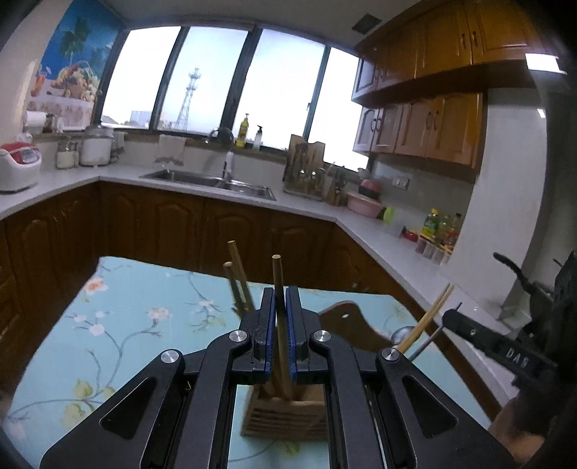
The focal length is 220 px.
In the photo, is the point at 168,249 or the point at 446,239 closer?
the point at 446,239

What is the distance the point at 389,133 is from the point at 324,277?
1006 millimetres

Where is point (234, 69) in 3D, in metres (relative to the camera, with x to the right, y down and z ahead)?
(-0.362, -1.406, 1.456)

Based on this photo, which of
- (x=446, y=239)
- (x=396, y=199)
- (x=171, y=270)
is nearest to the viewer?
(x=171, y=270)

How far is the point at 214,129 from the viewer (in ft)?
4.88

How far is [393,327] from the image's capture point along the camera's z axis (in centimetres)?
45.1

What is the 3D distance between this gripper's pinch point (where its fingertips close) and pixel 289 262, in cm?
117.0

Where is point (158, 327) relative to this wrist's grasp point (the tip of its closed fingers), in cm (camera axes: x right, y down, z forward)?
(-19.8, 11.5, 17.7)

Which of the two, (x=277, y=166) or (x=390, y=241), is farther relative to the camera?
(x=277, y=166)

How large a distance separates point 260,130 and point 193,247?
3.272 feet

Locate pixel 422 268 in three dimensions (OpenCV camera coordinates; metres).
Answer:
(0.574, 0.125, 0.749)

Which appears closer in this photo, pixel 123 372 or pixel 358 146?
pixel 123 372

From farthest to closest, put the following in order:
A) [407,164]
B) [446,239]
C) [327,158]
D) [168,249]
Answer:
[327,158]
[407,164]
[168,249]
[446,239]

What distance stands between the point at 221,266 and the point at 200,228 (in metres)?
0.26

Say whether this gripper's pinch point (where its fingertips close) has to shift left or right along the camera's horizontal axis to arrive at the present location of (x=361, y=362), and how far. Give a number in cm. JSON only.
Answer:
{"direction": "right", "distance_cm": 3.1}

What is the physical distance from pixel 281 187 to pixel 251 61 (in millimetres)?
1153

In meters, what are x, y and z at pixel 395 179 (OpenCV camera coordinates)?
(0.914, -0.453, 1.530)

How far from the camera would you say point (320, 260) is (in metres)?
1.32

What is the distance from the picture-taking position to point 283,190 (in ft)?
5.39

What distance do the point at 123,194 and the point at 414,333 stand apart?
1.35 m

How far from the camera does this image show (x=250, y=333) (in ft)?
0.27

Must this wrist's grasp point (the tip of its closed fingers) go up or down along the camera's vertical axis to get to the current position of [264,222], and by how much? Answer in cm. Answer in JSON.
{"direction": "up", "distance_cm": 11.5}

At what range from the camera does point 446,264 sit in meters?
0.76

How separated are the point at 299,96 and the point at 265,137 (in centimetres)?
48.2

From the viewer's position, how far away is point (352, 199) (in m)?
1.56

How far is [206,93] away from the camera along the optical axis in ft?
4.92

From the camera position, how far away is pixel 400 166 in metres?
1.47
